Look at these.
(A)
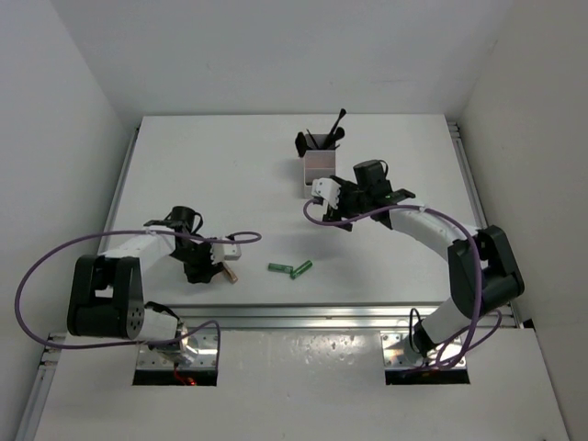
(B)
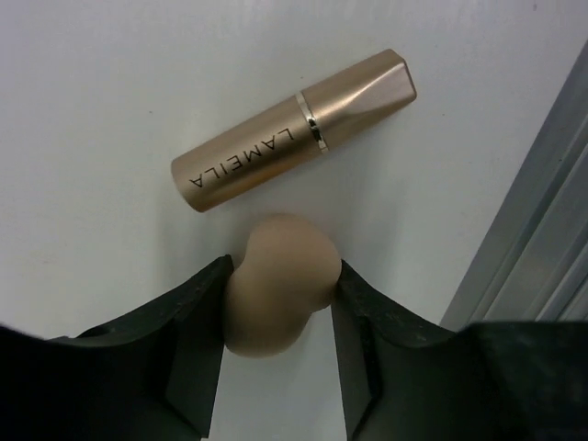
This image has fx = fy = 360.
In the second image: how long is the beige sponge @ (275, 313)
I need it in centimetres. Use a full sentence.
The estimated length of the beige sponge @ (275, 313) is 5.2 cm.
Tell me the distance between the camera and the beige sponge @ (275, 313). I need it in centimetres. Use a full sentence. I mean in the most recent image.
The range from the camera to the beige sponge @ (275, 313) is 12.2 cm.
